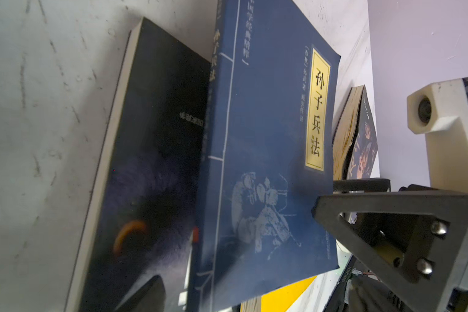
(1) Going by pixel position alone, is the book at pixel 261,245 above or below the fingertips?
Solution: above
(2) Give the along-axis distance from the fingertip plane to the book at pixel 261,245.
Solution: 2.8 centimetres
